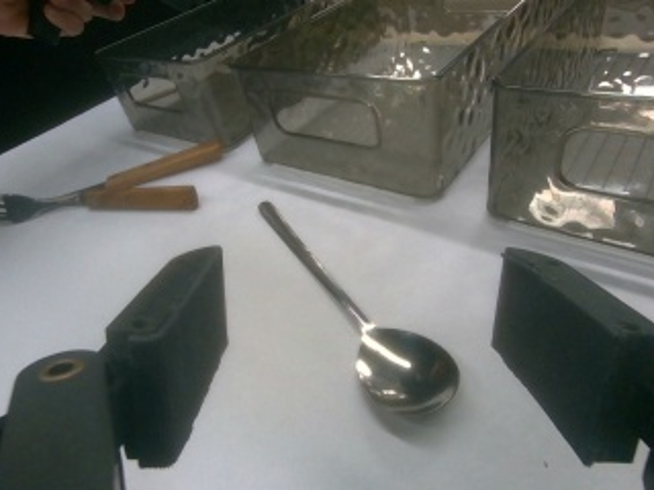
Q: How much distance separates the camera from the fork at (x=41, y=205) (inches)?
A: 13.7 in
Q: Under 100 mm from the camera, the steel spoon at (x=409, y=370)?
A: no
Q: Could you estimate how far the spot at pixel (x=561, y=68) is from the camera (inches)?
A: 11.5 in
